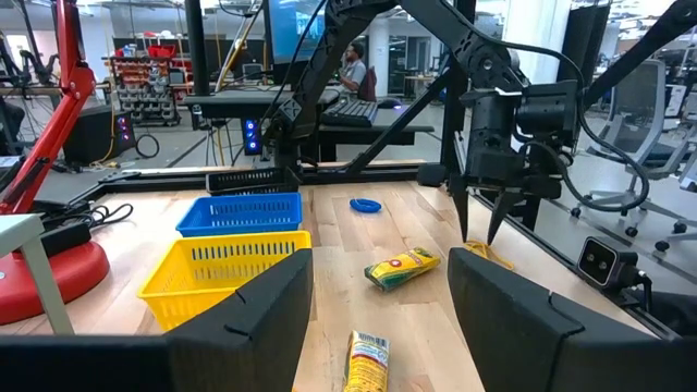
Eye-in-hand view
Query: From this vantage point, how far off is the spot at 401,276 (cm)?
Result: around 40.1 centimeters
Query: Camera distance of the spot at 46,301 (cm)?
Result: around 22.6 centimeters
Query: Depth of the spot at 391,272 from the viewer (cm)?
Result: around 39.8 centimeters
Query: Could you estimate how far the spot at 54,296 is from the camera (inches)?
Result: around 9.2 inches
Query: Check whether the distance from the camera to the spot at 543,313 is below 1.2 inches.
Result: no
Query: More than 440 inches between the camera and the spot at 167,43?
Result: no
